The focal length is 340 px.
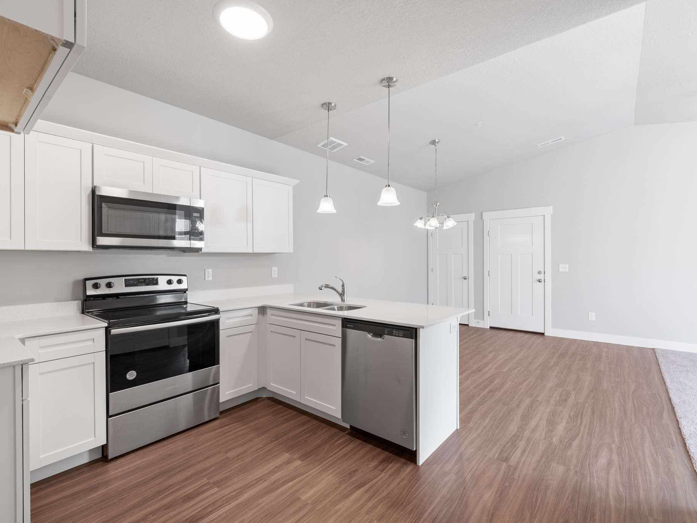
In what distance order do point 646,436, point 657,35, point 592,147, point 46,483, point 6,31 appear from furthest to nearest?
point 592,147
point 657,35
point 646,436
point 46,483
point 6,31

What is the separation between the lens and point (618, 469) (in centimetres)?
208

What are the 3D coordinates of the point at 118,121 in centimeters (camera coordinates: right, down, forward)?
(-183, -111, 280)

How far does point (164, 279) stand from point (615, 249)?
19.6 ft

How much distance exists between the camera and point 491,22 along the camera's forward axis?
6.92 feet

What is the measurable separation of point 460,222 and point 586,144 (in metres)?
2.28

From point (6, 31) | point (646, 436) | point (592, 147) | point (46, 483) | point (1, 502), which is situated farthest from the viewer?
point (592, 147)

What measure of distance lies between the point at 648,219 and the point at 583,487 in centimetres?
457

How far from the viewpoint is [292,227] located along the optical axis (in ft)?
12.8

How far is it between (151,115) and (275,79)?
3.88 feet

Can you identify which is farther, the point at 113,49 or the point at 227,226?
the point at 227,226

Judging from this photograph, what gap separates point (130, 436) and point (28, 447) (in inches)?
37.1

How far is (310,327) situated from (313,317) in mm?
89

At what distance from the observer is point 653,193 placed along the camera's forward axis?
4783mm

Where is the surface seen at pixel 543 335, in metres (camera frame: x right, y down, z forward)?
(3.21, 1.22, 5.57)

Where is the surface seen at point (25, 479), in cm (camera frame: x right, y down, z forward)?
(-136, 92, 150)

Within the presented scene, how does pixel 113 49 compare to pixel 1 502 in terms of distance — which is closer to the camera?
pixel 1 502

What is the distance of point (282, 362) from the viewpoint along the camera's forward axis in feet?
9.94

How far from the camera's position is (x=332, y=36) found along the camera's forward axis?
2177mm

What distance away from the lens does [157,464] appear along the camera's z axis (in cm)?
222

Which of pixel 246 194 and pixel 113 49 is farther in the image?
pixel 246 194

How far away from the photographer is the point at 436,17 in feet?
6.64

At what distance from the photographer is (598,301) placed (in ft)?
17.1
